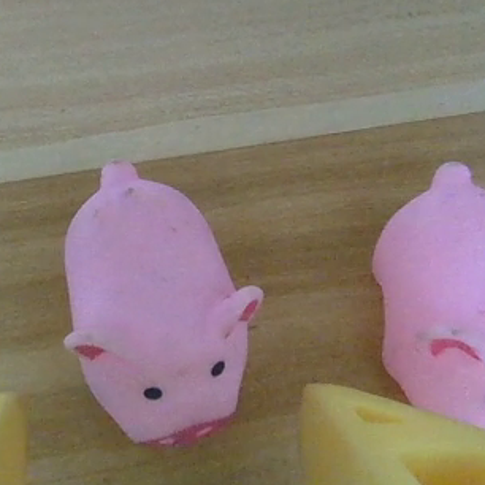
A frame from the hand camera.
[INFO] the rounded pink plastic pig toy @ <154, 319> grasp width: 30mm
[INFO] the rounded pink plastic pig toy @ <154, 319> overall length: 44mm
[INFO] the rounded pink plastic pig toy @ <154, 319> depth: 98mm
